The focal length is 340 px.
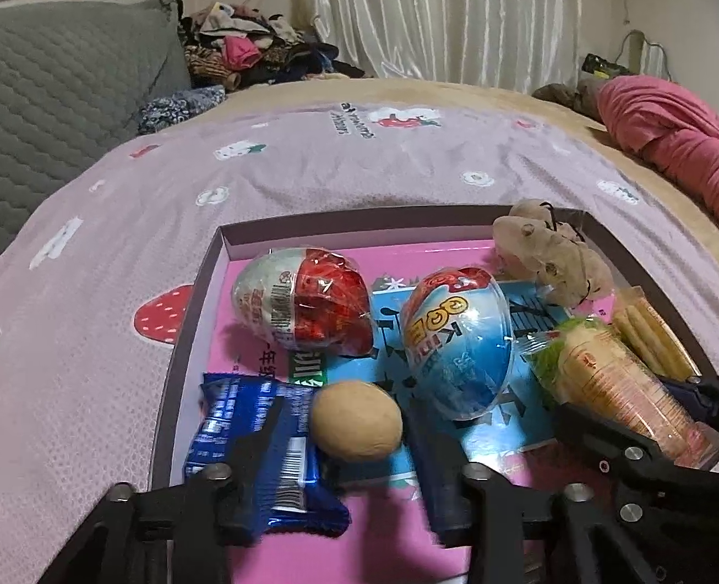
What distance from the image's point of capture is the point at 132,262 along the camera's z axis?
9.46 inches

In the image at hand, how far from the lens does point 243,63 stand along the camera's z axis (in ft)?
3.86

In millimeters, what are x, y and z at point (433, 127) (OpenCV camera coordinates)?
(119, -266, 494)

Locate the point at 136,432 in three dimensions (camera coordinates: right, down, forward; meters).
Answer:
(-0.115, 0.070, 0.136)

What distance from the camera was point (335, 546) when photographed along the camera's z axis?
10.6cm

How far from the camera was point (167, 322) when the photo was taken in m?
0.20

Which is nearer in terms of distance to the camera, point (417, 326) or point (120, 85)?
point (417, 326)

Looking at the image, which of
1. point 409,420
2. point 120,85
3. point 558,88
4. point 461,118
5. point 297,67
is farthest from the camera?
point 297,67

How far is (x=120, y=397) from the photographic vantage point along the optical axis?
0.15 m

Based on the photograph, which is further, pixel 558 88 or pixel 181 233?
pixel 558 88

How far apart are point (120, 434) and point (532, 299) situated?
0.855 ft

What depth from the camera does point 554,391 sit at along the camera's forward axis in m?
0.14

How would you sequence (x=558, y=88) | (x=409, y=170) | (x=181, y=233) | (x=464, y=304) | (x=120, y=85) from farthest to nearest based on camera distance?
(x=558, y=88), (x=120, y=85), (x=409, y=170), (x=181, y=233), (x=464, y=304)

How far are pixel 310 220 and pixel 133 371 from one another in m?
0.15

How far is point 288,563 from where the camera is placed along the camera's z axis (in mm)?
99

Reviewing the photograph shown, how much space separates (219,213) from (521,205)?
0.820 ft

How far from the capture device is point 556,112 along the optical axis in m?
0.91

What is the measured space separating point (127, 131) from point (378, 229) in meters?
0.93

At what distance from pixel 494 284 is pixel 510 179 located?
0.816 feet

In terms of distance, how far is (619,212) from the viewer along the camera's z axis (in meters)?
0.30

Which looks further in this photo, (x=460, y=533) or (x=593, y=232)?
(x=593, y=232)

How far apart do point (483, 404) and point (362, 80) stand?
1376 mm

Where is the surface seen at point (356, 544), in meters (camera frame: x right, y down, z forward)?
(-0.001, 0.098, 0.106)
